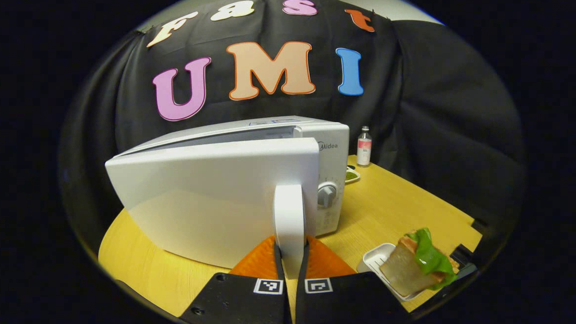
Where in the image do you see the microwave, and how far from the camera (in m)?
[213,194], 0.126 m

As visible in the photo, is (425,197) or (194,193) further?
(425,197)

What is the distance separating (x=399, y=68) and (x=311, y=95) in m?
0.670

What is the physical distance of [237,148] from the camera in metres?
0.117

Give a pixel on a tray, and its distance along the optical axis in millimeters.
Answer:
(375, 258), 189 millimeters

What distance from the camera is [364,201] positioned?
1.266 ft

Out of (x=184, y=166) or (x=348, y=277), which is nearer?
(x=348, y=277)

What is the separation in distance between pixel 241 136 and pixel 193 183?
0.102m

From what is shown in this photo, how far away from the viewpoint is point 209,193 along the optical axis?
0.410 feet

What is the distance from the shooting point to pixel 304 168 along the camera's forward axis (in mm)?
122

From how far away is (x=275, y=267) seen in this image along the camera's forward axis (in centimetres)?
7.8

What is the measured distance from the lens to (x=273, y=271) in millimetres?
74

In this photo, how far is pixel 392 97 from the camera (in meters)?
0.673

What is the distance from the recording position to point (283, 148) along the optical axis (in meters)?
0.117

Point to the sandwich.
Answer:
(415, 266)

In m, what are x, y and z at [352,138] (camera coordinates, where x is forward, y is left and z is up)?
(0.710, -0.310, 0.131)

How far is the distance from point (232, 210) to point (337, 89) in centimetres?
69.9

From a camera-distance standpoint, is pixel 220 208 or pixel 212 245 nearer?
pixel 220 208

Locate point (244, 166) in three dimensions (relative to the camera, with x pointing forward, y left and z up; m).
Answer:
(0.118, 0.034, -0.004)

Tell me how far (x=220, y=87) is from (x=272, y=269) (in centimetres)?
64.5
